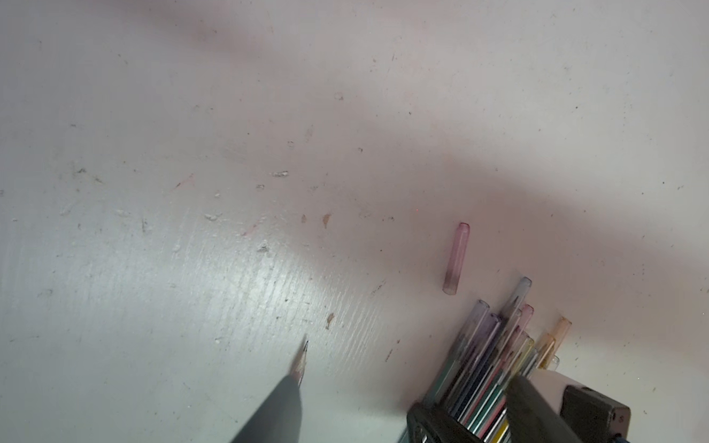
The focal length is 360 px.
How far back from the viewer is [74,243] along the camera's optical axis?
175 millimetres

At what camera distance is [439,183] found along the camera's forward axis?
218 millimetres

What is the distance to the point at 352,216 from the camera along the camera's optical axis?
0.21m

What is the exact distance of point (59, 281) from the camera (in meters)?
0.18

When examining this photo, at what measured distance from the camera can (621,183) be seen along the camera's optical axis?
0.884 ft

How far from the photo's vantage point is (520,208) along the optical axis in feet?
0.81

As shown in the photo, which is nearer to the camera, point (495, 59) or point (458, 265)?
point (495, 59)

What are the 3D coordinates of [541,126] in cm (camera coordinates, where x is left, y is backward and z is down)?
(-12.8, -22.5, -6.1)

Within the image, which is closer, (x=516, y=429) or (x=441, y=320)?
(x=516, y=429)

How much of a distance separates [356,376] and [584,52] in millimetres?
256

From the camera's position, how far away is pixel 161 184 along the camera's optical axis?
17.5 cm

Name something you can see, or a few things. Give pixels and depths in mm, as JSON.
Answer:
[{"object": "loose pinkish translucent cap", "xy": [457, 257], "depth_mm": 244}]

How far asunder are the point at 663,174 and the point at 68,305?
16.58 inches

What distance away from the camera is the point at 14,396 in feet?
0.64

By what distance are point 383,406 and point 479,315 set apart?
9.5 centimetres

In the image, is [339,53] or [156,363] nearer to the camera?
[339,53]

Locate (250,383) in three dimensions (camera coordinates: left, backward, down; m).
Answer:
(0.059, -0.230, 0.089)

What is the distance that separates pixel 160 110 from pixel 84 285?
8.3cm
